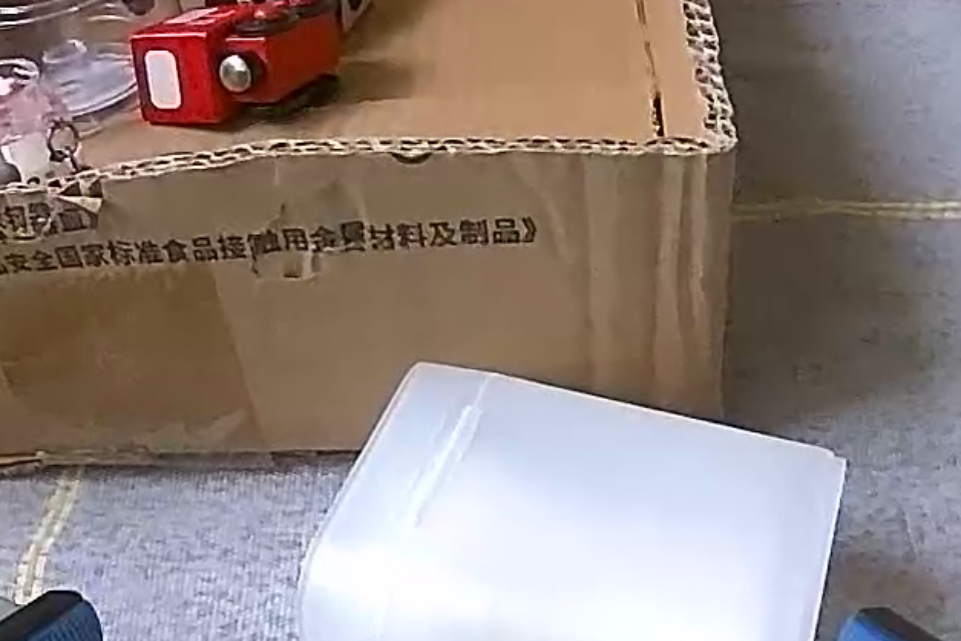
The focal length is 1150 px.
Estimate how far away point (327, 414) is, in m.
0.241
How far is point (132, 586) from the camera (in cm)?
23.4
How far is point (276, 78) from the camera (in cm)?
32.1
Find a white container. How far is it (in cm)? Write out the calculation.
Location: (541, 569)
Edges: (326, 521), (813, 633)
Span in the image = √((813 − 326)² + (633 − 521)²) = 500 px
Actual span ≈ 8.1 cm
Depth = focal length × actual span / span in the image = 1150 × 8.1 / 500 = 18.6 cm
